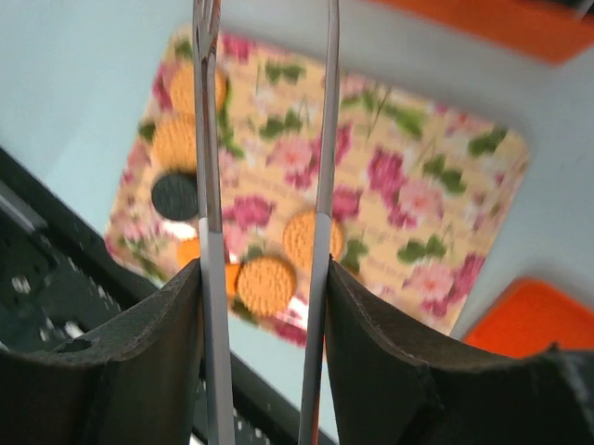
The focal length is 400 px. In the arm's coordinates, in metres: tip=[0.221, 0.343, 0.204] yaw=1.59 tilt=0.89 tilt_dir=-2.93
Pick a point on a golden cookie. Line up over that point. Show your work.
Golden cookie: at (266, 277)
Going straight down, the gripper lands at: (315, 238)
Offset right in the picture ≈ -0.041 m
Offset up in the picture ≈ -0.033 m
Picture right, in the arm's axes = (cos(yaw), sin(yaw)) = (cos(1.59), sin(1.59)) = (-0.019, 1.000)
Picture up, in the arm's axes = (-sin(yaw), cos(yaw)) = (-1.000, -0.019)
Move = offset right × picture right + offset up × picture up = -0.041 × (-0.019, 1.000) + (-0.033) × (-1.000, -0.019) = (0.034, -0.040) m
Goal = tip + move = (0.221, 0.343) + (0.034, -0.040) = (0.255, 0.303) m
Length of the move = √(0.034² + (-0.040)²) = 0.052 m
Lined up before moving (within 0.02 m)? 0.052 ≥ 0.02, so no
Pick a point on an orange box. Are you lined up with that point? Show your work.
Orange box: at (536, 27)
Going straight down, the gripper lands at: (315, 238)
Offset right in the picture ≈ 0.145 m
Offset up in the picture ≈ 0.138 m
Picture right, in the arm's axes = (cos(yaw), sin(yaw)) = (cos(1.59), sin(1.59)) = (-0.019, 1.000)
Picture up, in the arm's axes = (-sin(yaw), cos(yaw)) = (-1.000, -0.019)
Move = offset right × picture right + offset up × picture up = 0.145 × (-0.019, 1.000) + 0.138 × (-1.000, -0.019) = (-0.141, 0.142) m
Goal = tip + move = (0.221, 0.343) + (-0.141, 0.142) = (0.080, 0.485) m
Length of the move = √((-0.141)² + 0.142²) = 0.200 m
Lined up (within 0.02 m)? 0.200 ≥ 0.02, so no
